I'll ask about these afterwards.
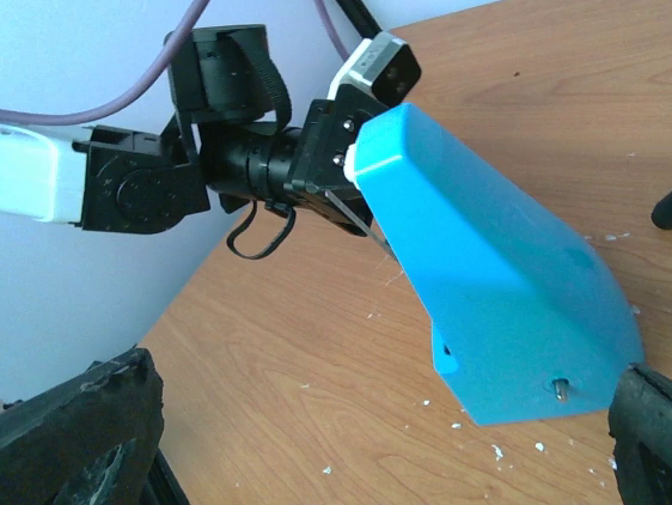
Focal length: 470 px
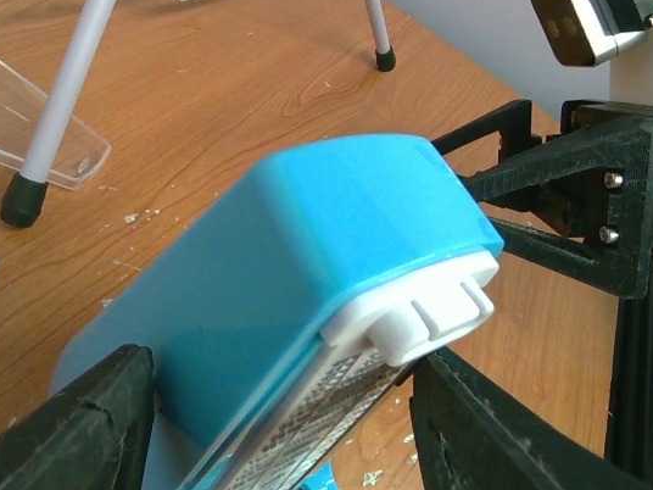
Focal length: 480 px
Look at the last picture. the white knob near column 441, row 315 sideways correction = right by 0.9 in
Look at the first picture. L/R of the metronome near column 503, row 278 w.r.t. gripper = right
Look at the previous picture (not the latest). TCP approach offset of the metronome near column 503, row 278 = 3.5 in
